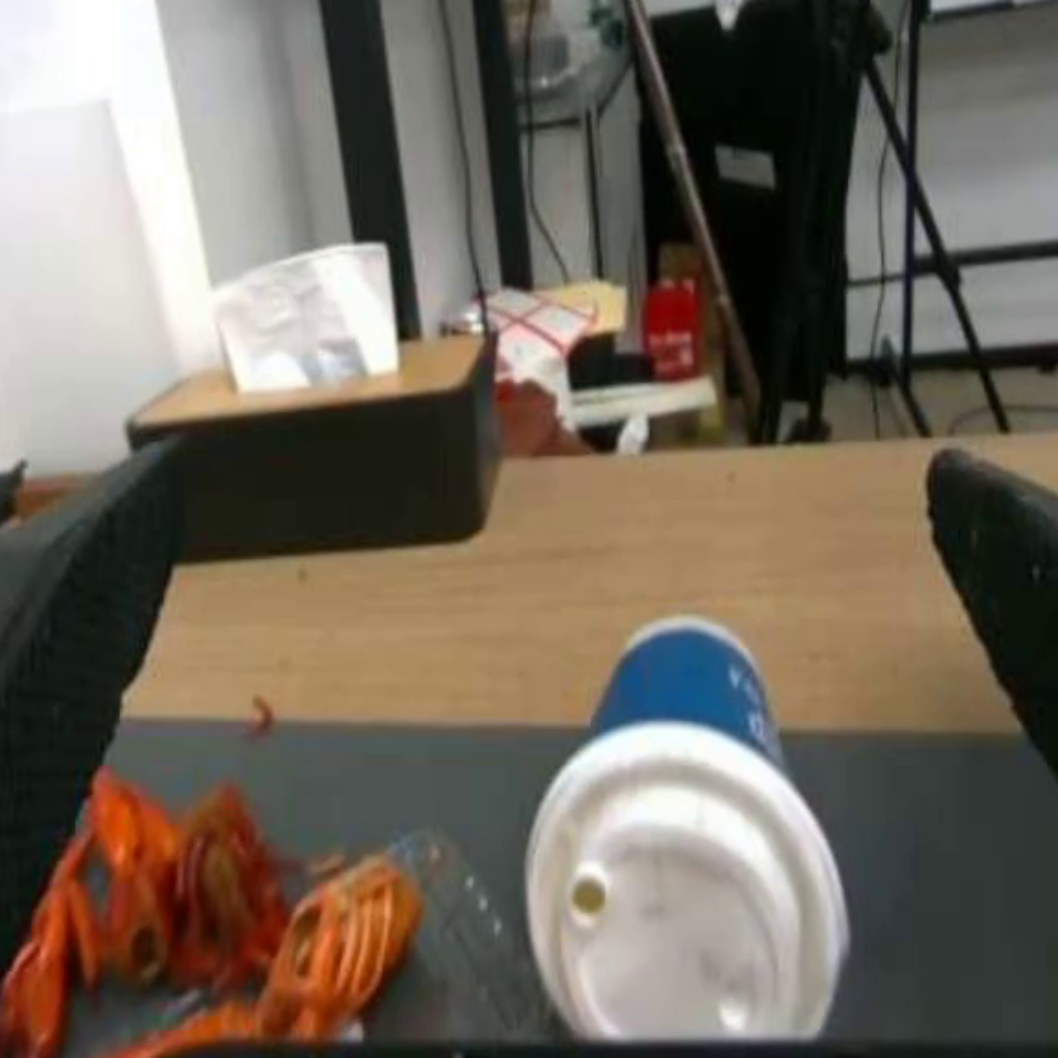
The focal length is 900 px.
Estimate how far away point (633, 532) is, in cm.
54.3
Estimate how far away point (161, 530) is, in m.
0.112
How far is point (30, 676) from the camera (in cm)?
8.3
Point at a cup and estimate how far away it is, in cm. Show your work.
Position in the image: (687, 849)
Edge pixels: (530, 828), (823, 828)
Size in the image = 823 − 530 = 293 px
Real size ≈ 8.1 cm
Distance from the camera = focal length × real size / size in the image = 900 × 8.1 / 293 = 24.9 cm
